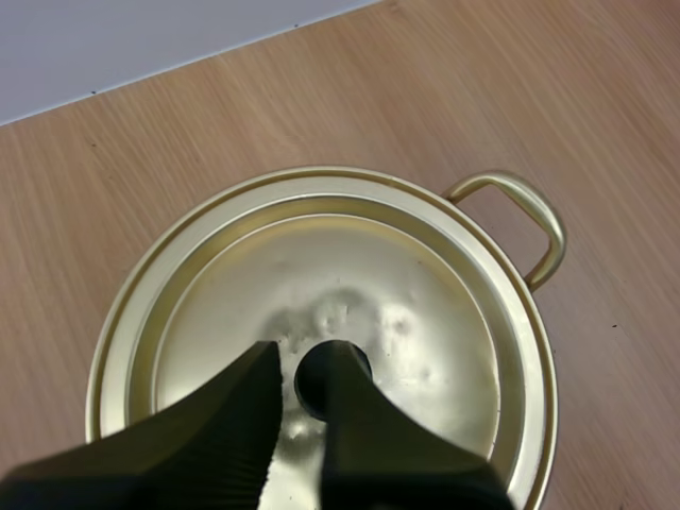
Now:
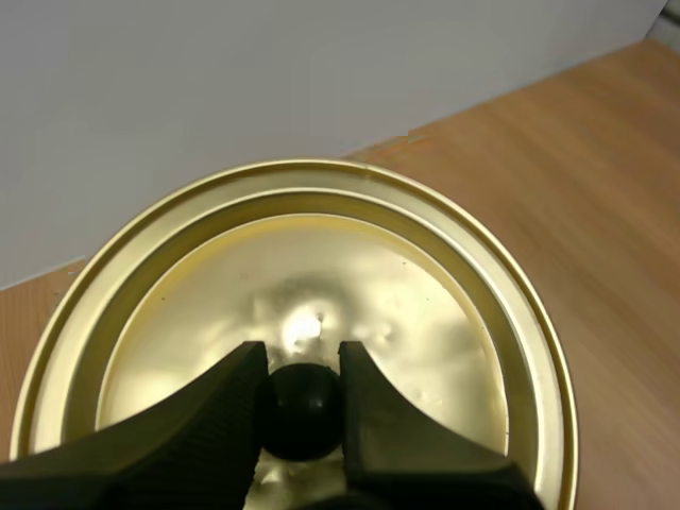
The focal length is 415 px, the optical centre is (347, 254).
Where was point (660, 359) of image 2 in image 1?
out of view
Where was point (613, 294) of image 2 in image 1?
out of view
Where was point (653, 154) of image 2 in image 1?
out of view
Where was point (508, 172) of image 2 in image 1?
[633, 51]
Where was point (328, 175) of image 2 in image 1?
moved
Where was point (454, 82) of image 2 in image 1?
out of view
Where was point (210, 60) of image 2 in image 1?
out of view
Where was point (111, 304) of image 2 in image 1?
moved
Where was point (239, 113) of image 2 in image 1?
out of view
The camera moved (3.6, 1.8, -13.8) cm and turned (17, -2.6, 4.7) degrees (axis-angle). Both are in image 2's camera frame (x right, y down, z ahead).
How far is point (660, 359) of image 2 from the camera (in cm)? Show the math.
Same point in image 1: out of view, so can't triangulate
Depth by eye ≈ 34.8 cm
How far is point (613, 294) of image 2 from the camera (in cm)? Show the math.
Same point in image 1: out of view, so can't triangulate
Depth by eye ≈ 38.2 cm
